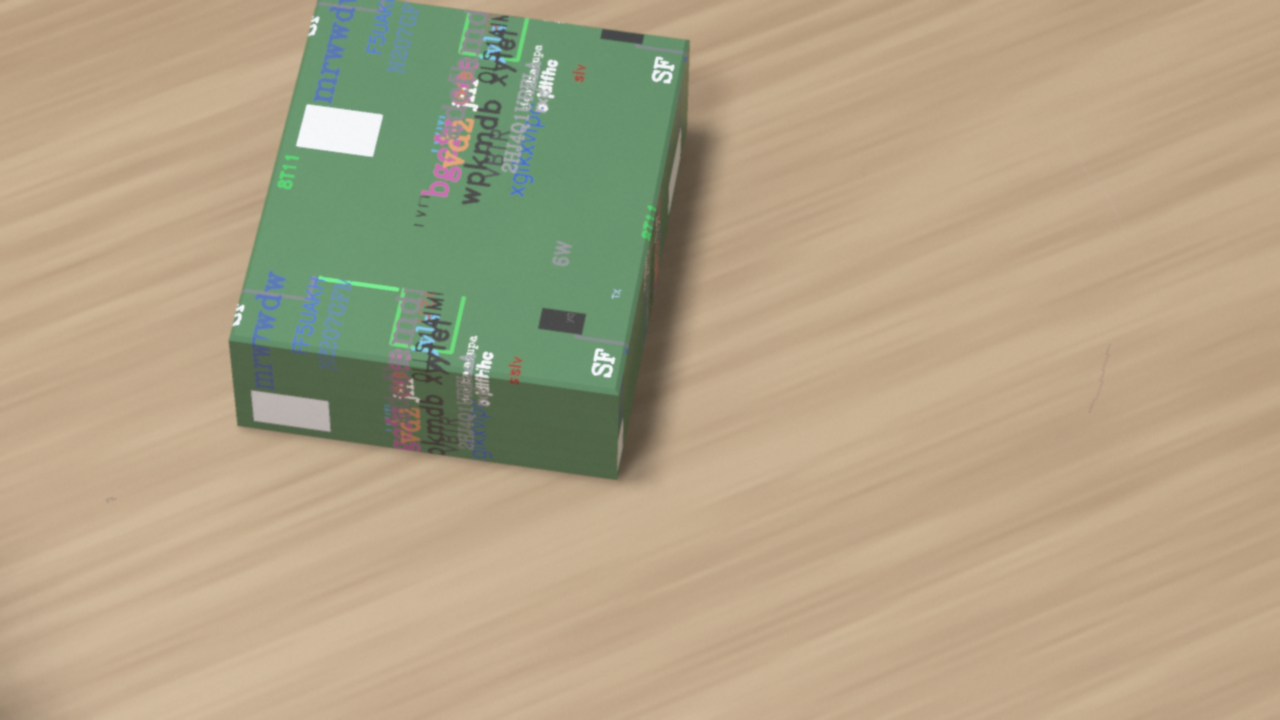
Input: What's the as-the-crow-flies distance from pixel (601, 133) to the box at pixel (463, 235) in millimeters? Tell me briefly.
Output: Straight-line distance, pixel (601, 133) to the box at pixel (463, 235): 35 mm.
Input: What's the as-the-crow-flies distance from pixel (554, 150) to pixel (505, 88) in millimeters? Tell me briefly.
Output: Straight-line distance, pixel (554, 150) to pixel (505, 88): 17 mm.
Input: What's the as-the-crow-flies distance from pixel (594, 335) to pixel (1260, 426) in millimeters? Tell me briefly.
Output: Straight-line distance, pixel (594, 335) to pixel (1260, 426): 127 mm.
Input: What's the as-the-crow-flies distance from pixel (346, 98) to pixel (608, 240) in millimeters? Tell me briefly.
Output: Straight-line distance, pixel (346, 98) to pixel (608, 240): 59 mm.
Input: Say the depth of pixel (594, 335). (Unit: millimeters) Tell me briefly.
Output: The camera is separated from pixel (594, 335) by 852 mm.
